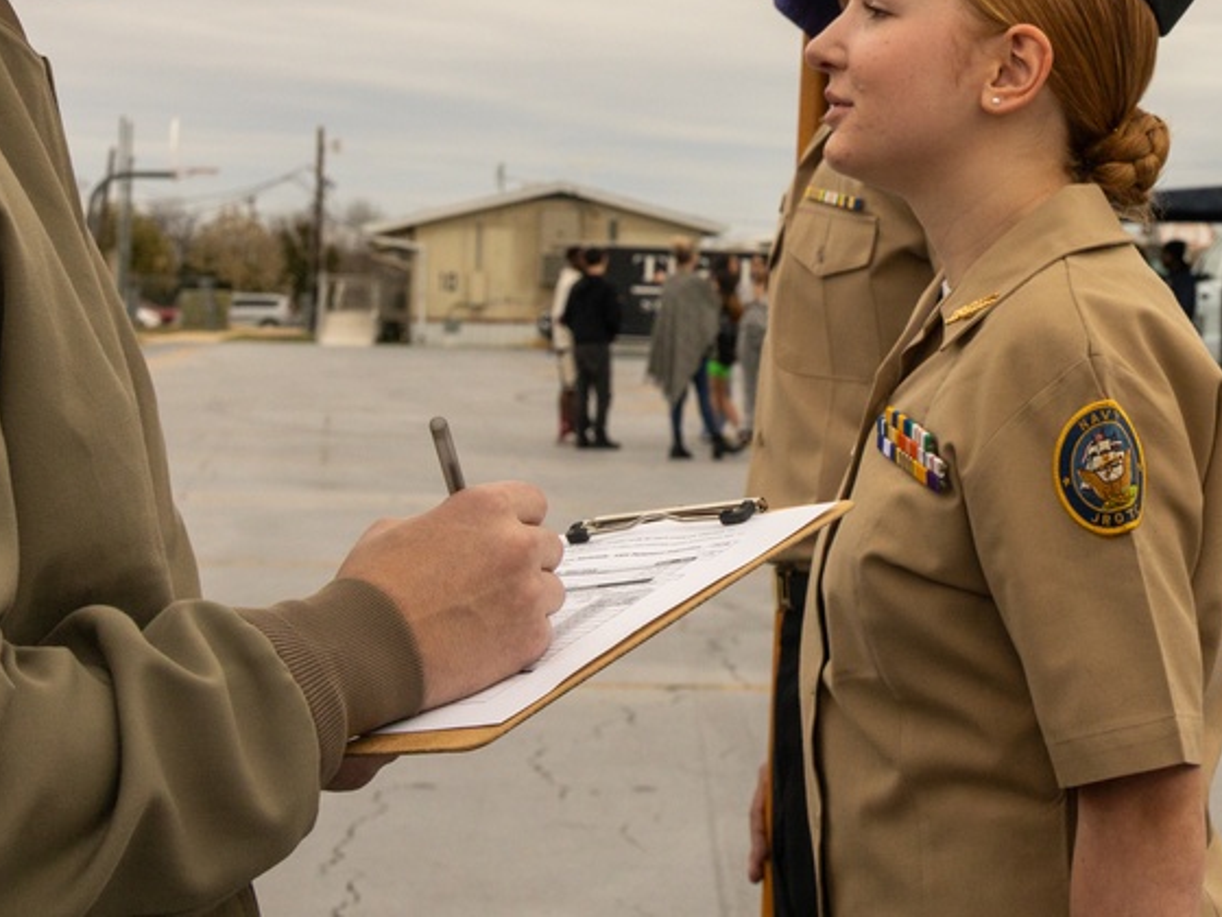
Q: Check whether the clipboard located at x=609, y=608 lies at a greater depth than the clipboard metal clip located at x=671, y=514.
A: no
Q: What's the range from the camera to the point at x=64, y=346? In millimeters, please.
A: 1381
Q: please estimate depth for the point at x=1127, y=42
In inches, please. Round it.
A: 79
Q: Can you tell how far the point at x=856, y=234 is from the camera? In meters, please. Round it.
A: 2.45
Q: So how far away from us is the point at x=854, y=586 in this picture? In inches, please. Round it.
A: 71
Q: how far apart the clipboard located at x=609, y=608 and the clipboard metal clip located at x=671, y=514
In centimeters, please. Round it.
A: 27
